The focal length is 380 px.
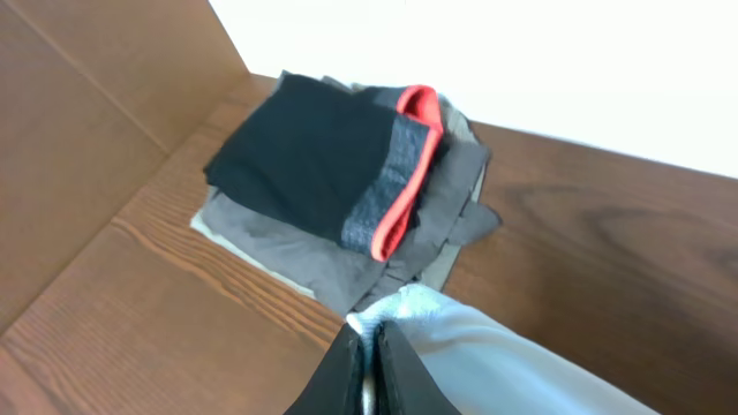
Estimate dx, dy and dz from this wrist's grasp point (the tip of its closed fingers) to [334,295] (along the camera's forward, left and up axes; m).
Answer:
(0.260, 0.034, -0.049)

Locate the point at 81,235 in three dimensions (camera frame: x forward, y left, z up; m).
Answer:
(0.541, 0.424, -0.040)

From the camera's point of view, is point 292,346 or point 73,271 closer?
point 292,346

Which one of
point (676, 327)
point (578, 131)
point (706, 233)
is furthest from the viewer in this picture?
point (578, 131)

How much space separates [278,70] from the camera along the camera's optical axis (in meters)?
0.655

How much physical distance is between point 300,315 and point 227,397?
0.109m

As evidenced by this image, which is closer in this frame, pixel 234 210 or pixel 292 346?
pixel 292 346

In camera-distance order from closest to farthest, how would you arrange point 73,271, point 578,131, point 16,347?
point 578,131
point 16,347
point 73,271

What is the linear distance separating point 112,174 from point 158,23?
0.231 meters

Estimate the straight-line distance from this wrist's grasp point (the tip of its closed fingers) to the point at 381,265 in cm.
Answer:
27.5

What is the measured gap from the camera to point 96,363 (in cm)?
44.0

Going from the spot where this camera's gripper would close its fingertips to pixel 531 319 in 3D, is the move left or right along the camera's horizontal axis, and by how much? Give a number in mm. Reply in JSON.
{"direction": "right", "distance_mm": 155}

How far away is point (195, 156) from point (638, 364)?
63.0 cm

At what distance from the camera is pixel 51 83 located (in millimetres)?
456

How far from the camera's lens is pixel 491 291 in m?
0.385

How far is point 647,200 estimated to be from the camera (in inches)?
15.78

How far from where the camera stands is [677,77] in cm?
34.3

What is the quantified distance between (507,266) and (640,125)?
8.29 inches

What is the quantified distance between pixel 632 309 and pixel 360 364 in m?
0.368

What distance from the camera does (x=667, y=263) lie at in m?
0.362

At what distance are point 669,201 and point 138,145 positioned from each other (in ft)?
2.308

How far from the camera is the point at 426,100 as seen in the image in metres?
0.436

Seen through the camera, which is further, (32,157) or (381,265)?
(32,157)

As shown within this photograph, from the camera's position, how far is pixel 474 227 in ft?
1.318

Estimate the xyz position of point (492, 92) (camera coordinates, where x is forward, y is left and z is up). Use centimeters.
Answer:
(46.4, -15.0, 14.3)

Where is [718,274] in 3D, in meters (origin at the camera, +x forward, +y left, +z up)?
(0.347, -0.324, -0.062)

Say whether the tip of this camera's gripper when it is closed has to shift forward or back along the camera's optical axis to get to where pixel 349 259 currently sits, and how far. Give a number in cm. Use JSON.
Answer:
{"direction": "forward", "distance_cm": 27.1}
